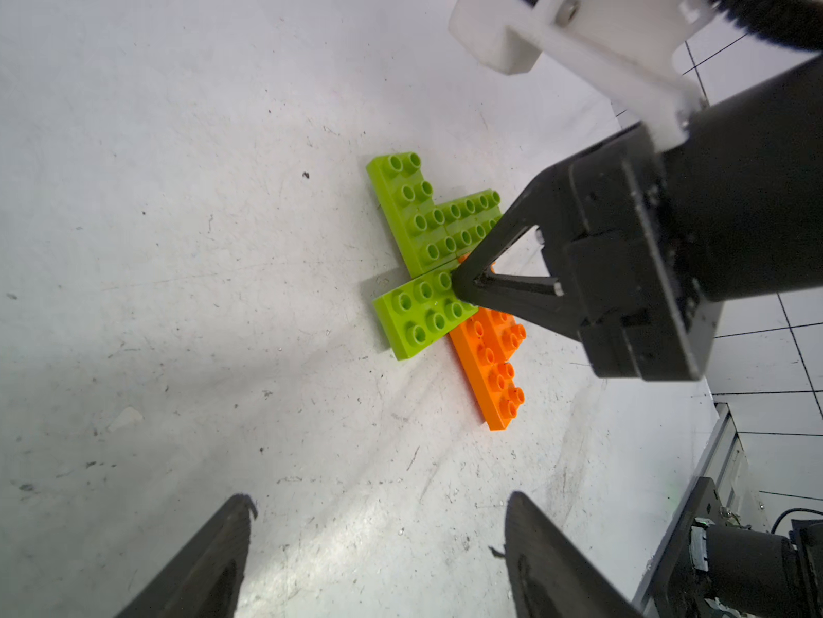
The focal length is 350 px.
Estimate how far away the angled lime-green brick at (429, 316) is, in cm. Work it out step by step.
Real size ≈ 3.0 cm
Edge pixels: (412, 281), (440, 337)
Size in the image = sqrt((440 - 412)^2 + (337 - 281)^2) = 63 px
Distance = focal length * real size / size in the image = 350 * 3.0 / 63 = 16.7 cm
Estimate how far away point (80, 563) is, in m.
0.100
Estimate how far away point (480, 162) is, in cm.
27.4
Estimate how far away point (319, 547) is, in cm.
14.0
